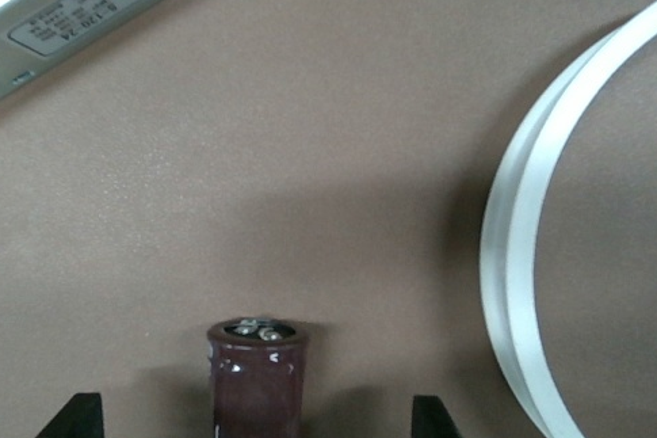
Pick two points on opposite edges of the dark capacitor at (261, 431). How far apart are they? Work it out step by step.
Physical span ≈ 2.4 cm
Opposite edges: (213, 430), (298, 432)
Span in the image = √((298 − 213)² + (432 − 430)²) = 85 px
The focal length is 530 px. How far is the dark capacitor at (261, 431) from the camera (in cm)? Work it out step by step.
Distance from the camera = focal length × physical span / span in the image = 530 × 2.4 / 85 = 15.0 cm
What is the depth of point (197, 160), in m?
0.17
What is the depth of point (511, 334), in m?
0.14
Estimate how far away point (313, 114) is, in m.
0.16
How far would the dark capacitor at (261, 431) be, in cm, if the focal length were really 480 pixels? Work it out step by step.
Distance from the camera = focal length × physical span / span in the image = 480 × 2.4 / 85 = 13.6 cm
